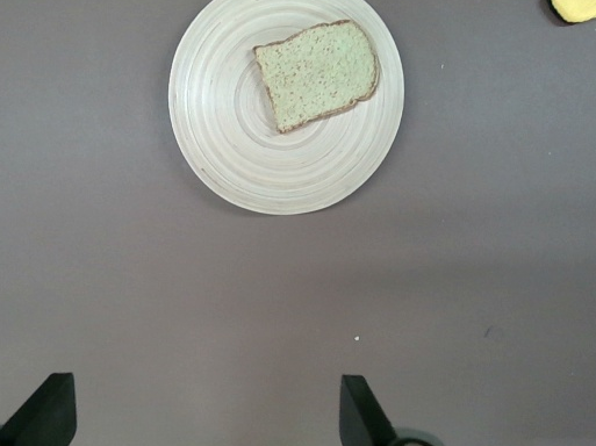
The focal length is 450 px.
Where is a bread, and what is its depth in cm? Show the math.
Position in the image: (321, 70)
Edge pixels: (266, 91), (374, 53)
Apparent size = sqrt((374 - 266)**2 + (91 - 53)**2) = 114 px
Real size ~ 14.3 cm
Distance = focal length * real size / apparent size = 450 * 14.3 / 114 = 56.4 cm
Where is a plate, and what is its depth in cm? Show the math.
Position in the image: (267, 171)
Edge pixels: (169, 94), (403, 94)
Apparent size = 403 - 169 = 234 px
Real size ~ 30.4 cm
Distance = focal length * real size / apparent size = 450 * 30.4 / 234 = 58.5 cm
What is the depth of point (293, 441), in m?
0.70
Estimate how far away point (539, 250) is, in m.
0.63
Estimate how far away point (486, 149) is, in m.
0.61
